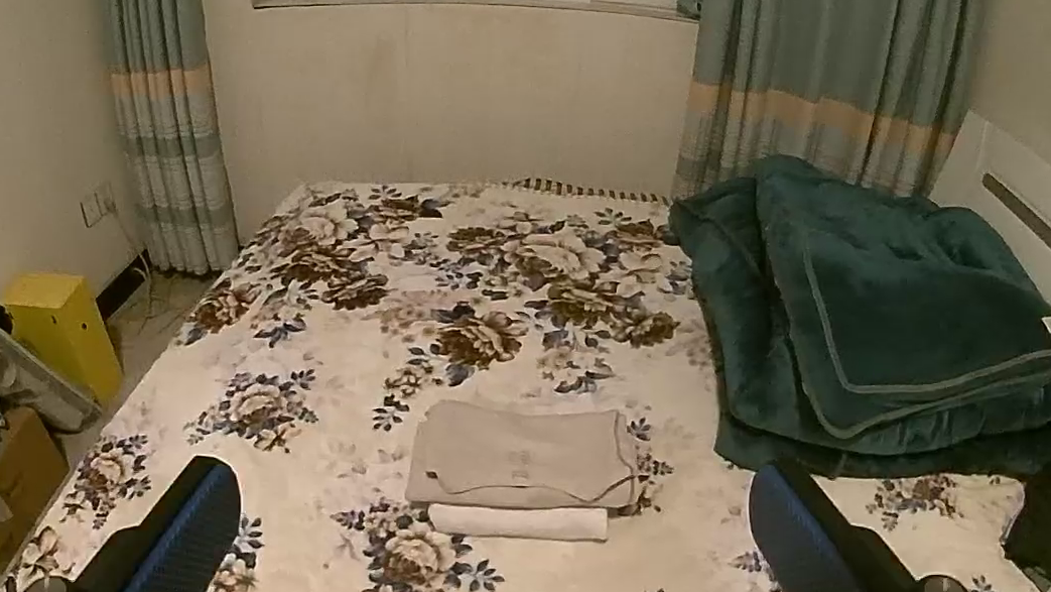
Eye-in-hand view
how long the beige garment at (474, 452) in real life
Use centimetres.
31.6 cm.
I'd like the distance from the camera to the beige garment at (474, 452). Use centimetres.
84.2 cm.
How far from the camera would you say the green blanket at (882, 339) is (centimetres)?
79.7 cm.
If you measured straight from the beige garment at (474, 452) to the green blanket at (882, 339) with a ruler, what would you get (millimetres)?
642 mm.
